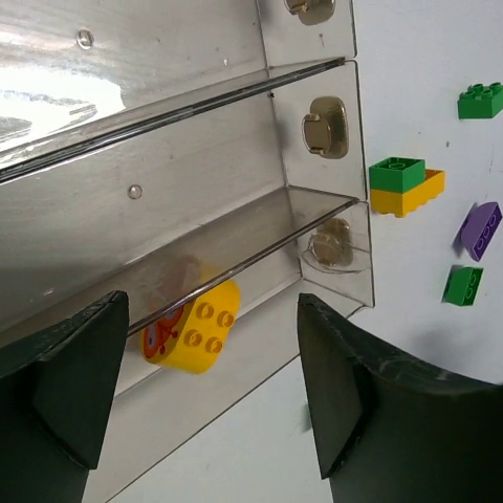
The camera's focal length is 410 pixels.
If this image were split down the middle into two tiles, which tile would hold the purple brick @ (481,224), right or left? right
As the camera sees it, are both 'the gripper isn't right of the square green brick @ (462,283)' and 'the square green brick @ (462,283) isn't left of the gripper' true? yes
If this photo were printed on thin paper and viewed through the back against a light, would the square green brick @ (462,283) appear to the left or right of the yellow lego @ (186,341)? left
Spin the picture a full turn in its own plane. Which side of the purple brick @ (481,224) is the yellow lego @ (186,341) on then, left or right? left
